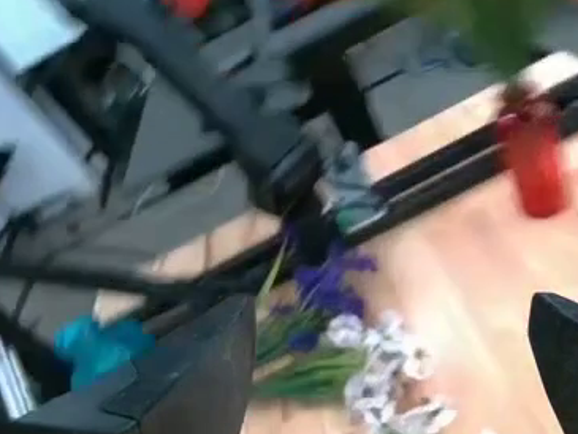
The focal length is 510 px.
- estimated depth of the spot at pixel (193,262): 74.5 cm
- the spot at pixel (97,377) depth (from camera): 49.9 cm
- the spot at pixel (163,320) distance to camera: 64.6 cm
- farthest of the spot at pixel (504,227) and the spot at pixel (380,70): The spot at pixel (380,70)
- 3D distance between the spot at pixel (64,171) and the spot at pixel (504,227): 331.1 cm
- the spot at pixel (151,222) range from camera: 286.8 cm
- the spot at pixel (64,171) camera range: 338.6 cm
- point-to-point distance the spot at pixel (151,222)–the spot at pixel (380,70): 151.1 cm
